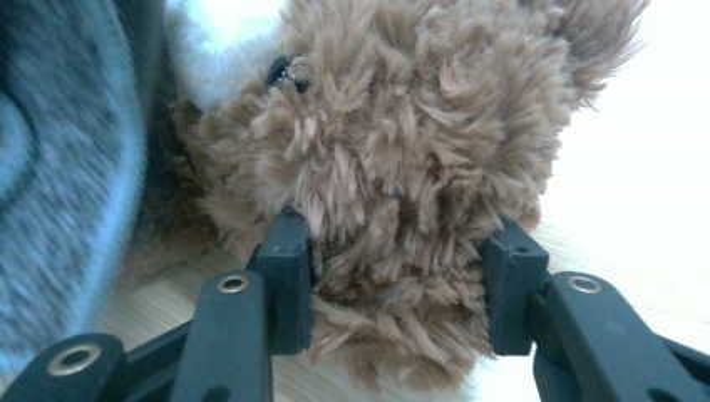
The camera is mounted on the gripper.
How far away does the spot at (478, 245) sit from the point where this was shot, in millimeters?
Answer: About 81 millimeters from the camera.
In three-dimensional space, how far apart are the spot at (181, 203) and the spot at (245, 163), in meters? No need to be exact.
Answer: ~0.06 meters
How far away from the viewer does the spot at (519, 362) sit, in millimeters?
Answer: About 116 millimeters.
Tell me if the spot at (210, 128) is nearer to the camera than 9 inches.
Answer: yes
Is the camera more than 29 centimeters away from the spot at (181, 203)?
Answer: no
